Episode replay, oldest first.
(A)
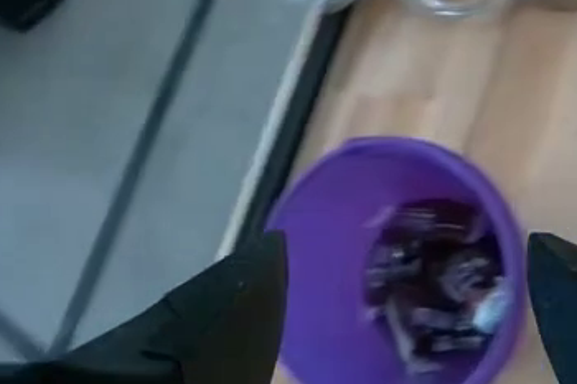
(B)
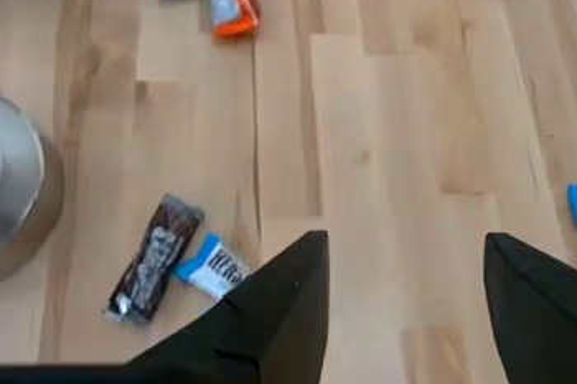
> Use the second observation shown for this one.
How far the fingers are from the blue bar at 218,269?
About 24.9cm.
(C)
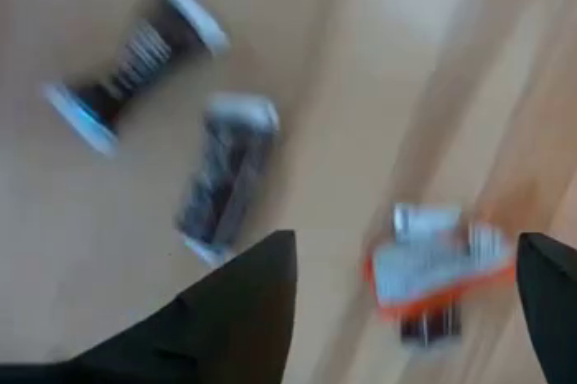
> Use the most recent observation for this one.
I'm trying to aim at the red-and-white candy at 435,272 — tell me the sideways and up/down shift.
Right by 2.4cm / down by 7.6cm.
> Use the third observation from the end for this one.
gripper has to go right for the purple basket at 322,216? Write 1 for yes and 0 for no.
0
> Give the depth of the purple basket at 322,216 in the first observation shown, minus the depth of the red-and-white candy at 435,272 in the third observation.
9.9cm.
